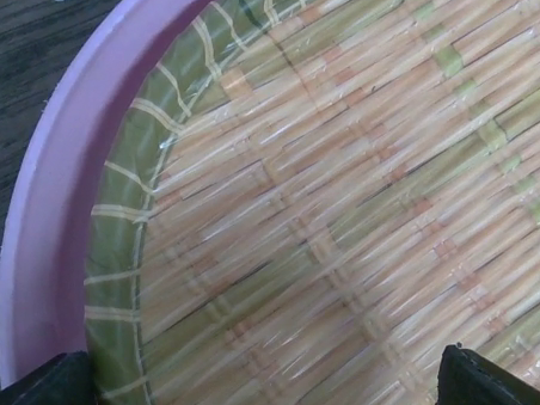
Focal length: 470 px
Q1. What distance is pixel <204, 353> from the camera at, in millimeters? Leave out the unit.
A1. 101

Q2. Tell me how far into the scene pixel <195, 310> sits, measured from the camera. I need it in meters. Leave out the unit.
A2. 0.102

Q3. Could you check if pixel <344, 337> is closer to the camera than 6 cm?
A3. No

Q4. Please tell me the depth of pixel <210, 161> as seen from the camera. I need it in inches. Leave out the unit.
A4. 4.2

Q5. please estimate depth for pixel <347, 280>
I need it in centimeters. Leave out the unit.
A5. 11.2

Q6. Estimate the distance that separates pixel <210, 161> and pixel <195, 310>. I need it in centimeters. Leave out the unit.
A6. 3.3

